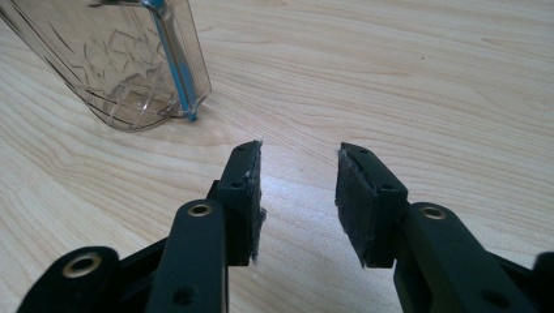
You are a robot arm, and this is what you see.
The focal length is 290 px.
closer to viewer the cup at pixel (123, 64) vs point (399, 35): the cup at pixel (123, 64)
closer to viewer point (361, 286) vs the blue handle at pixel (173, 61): point (361, 286)
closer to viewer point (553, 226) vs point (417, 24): point (553, 226)
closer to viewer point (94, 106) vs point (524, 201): point (524, 201)
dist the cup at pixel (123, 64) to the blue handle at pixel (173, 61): 3.1 cm
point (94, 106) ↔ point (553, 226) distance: 25.6 cm
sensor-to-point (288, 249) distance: 13.8 cm
